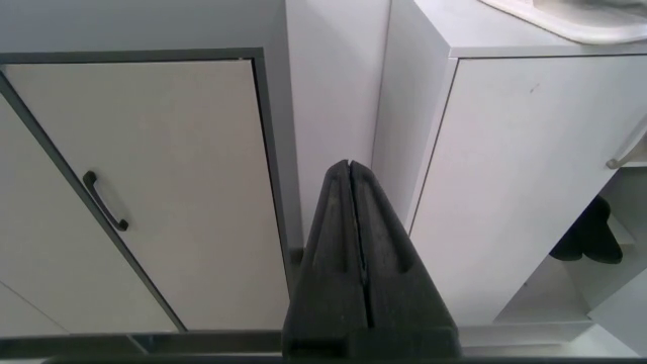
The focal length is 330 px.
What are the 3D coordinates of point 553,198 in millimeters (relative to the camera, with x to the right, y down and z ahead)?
(361, 17, 510)

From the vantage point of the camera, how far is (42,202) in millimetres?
470

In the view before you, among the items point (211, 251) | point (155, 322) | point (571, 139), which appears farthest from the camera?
point (155, 322)

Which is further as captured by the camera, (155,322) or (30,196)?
(155,322)

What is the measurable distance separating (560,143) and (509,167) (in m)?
0.067

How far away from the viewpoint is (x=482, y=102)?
0.374 metres

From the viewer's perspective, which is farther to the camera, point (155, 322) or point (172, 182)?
point (155, 322)

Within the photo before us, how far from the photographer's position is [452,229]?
21.65 inches

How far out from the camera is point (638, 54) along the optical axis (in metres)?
0.343

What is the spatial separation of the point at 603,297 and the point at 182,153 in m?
0.990

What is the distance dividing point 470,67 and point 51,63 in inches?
16.90

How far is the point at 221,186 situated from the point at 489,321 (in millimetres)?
772

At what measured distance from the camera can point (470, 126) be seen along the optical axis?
398 mm

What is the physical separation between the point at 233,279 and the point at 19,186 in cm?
35.3

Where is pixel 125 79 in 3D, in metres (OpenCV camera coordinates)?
(-0.204, -0.113, 0.340)

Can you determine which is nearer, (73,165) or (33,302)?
(73,165)

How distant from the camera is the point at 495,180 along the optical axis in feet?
1.539

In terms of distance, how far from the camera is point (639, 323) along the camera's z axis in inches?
29.25

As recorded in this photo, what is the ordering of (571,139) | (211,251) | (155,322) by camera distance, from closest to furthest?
(571,139), (211,251), (155,322)

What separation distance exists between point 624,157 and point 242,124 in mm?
516

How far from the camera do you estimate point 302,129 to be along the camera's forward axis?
30.20 inches

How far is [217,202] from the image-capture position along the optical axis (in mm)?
472

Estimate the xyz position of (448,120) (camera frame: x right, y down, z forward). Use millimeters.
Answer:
(152, -80, 395)
